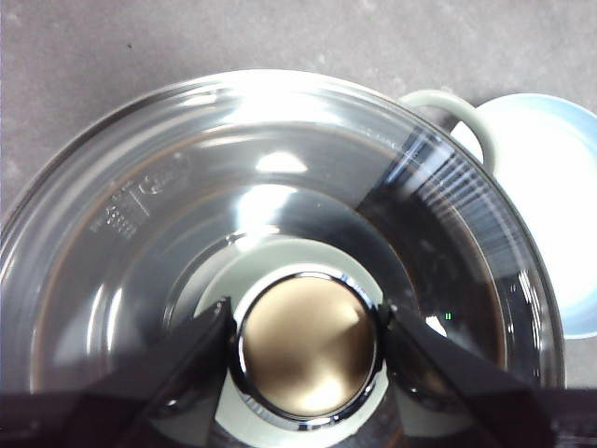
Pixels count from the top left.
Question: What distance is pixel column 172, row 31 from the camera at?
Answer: Roughly 348 millimeters

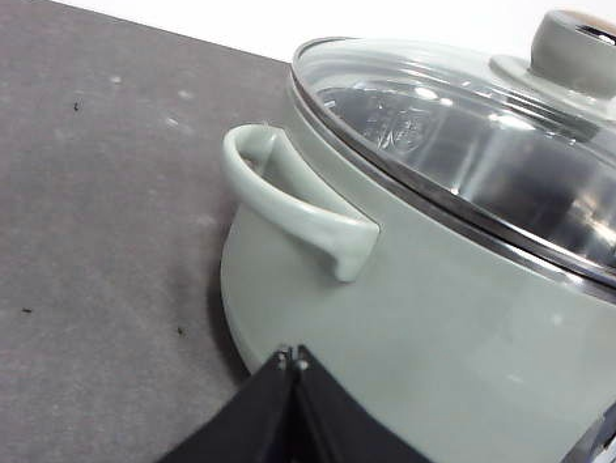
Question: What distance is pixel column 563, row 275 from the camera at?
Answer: Roughly 179 millimeters

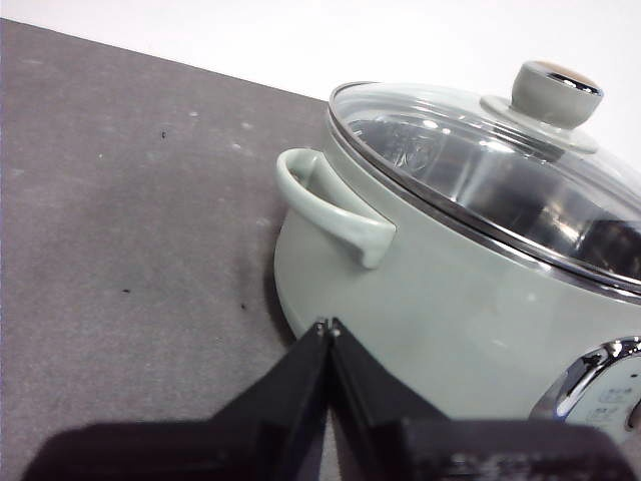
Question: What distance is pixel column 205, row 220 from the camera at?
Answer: Roughly 366 millimeters

